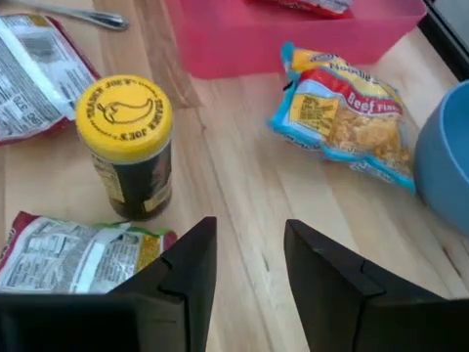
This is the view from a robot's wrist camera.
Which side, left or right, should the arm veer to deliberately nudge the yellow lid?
left

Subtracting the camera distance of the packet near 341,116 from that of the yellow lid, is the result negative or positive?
negative

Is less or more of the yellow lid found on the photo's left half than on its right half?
more

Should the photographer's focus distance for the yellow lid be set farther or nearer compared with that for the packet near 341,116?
nearer

